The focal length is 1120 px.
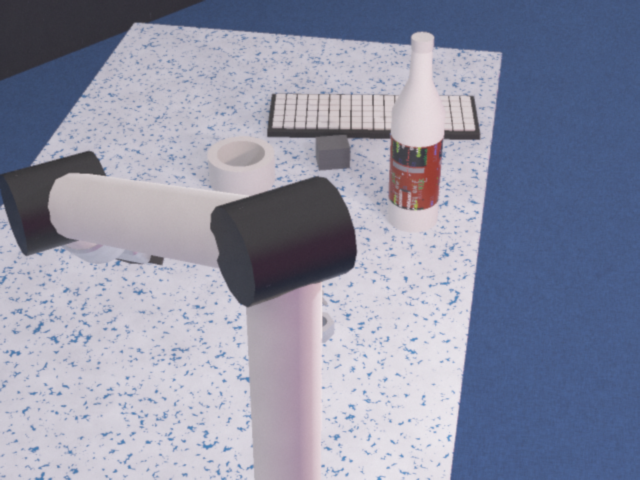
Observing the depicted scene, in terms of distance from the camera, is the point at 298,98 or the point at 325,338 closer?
the point at 325,338

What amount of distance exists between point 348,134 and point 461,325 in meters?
0.497

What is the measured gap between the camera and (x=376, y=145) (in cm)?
186.1

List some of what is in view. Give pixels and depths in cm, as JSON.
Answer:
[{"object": "block", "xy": [332, 152], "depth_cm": 178.3}, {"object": "keyboard", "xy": [359, 116], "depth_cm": 190.6}]

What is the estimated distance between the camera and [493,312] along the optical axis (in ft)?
9.285

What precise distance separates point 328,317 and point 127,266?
1.046 ft

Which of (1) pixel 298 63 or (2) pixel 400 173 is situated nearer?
(2) pixel 400 173

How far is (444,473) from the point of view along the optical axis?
1.288 m

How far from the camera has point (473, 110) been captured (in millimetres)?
1926

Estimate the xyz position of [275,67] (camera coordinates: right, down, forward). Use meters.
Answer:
(-0.083, -0.322, 2.083)

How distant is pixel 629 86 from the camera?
3.770 meters

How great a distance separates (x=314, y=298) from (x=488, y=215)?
246.3 cm

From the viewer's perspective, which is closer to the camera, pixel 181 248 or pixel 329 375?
pixel 181 248

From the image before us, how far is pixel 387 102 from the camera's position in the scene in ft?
6.373

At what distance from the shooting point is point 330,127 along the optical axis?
1.877 m

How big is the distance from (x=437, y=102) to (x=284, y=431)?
0.832m

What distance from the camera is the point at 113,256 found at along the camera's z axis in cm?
103.0

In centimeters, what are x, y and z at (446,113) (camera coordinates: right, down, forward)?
(21.7, -21.7, 191.2)
